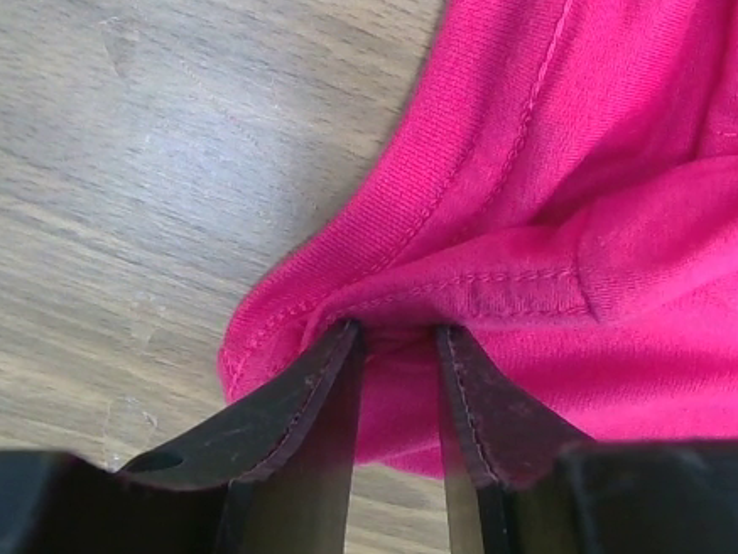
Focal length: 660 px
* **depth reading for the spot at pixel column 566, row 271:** 0.140 m
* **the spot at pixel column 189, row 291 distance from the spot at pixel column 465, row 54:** 0.079 m
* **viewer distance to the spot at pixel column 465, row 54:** 0.127 m
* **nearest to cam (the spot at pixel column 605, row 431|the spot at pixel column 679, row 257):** The spot at pixel column 679, row 257
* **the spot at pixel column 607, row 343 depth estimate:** 0.152 m
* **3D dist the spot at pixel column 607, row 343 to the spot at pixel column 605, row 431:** 0.025 m
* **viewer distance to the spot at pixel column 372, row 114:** 0.134 m
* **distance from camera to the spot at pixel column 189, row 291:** 0.151 m
